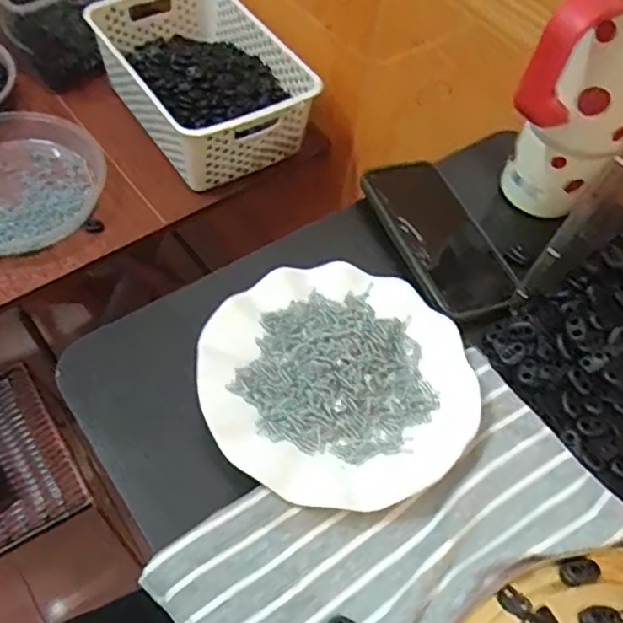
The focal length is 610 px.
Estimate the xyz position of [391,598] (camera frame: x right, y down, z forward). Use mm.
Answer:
(47, 170, 358)

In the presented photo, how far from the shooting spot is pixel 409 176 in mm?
693

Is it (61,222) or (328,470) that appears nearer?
(328,470)

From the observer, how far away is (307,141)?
3.038 feet

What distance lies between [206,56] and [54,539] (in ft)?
2.585

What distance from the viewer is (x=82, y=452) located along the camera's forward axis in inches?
44.14

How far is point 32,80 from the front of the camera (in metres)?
0.876

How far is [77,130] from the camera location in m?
0.861

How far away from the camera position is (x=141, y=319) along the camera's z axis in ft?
1.477

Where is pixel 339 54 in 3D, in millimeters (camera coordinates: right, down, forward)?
(37, -352, 852)

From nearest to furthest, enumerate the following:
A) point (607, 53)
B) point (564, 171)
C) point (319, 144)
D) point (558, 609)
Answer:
1. point (558, 609)
2. point (607, 53)
3. point (564, 171)
4. point (319, 144)

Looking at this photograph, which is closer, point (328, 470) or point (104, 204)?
point (328, 470)

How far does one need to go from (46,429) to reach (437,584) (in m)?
0.644

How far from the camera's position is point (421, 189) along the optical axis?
69.6cm

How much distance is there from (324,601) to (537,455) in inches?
6.86

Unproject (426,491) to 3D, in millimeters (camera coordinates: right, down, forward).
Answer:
(75, 117, 399)

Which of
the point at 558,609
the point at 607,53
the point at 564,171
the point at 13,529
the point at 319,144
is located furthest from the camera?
the point at 319,144

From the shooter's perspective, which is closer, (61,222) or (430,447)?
(430,447)

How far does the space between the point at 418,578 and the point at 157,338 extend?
0.818 ft

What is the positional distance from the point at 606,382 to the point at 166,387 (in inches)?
12.80

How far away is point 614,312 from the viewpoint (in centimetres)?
45.4

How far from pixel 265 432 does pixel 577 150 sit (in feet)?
1.061

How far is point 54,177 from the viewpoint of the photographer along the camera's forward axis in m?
0.819
